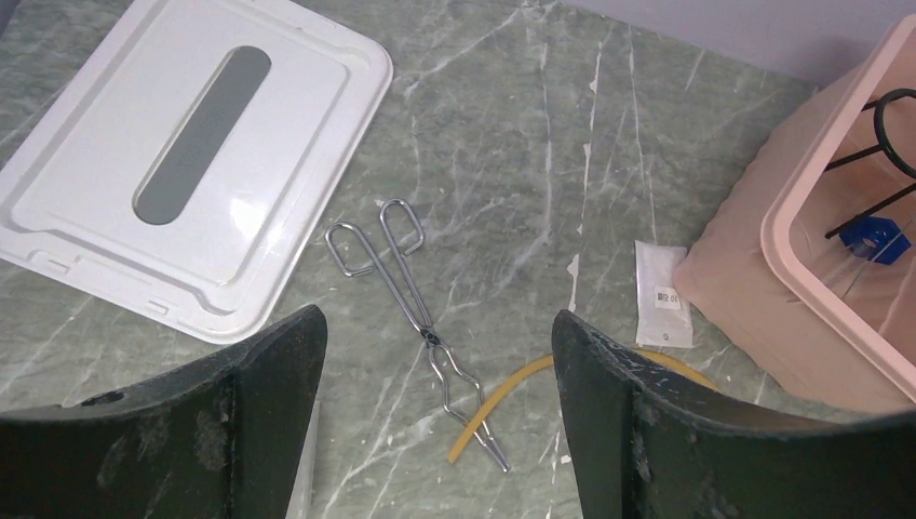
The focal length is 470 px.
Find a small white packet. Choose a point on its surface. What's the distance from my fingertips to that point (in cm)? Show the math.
Where the fingertips would meet: at (437, 317), depth ≈ 14.9 cm
Small white packet: at (665, 324), depth ≈ 42.6 cm
Ahead = object depth − fingertip depth = 42.6 − 14.9 = 27.7 cm
Right of the fingertips ≈ 19.8 cm
Down from the fingertips ≈ 4.0 cm
Total distance = √(ahead² + right² + down²) = √(27.7² + 19.8² + 4.0²) = 34.3 cm
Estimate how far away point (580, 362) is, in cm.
11.5
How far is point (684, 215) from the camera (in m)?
0.460
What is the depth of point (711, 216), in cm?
46.7
